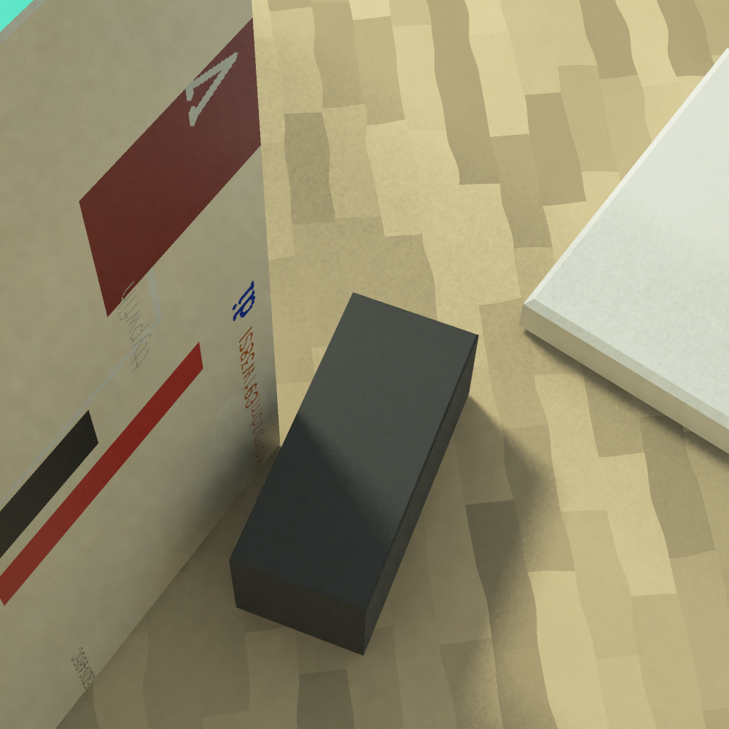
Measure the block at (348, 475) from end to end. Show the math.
True span ≈ 8.5 cm
Opposite edges: (288, 626), (414, 313)
Apparent span = sqrt((414 - 288)^2 + (626 - 313)^2) = 337 px
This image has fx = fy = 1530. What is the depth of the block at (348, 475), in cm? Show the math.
Depth = focal length * true span / apparent span = 1530 * 8.5 / 337 = 38.6 cm
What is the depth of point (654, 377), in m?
0.40
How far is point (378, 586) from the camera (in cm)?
35.8
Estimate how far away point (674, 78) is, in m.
0.47
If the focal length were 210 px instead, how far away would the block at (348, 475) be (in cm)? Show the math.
Depth = focal length * true span / apparent span = 210 * 8.5 / 337 = 5.3 cm
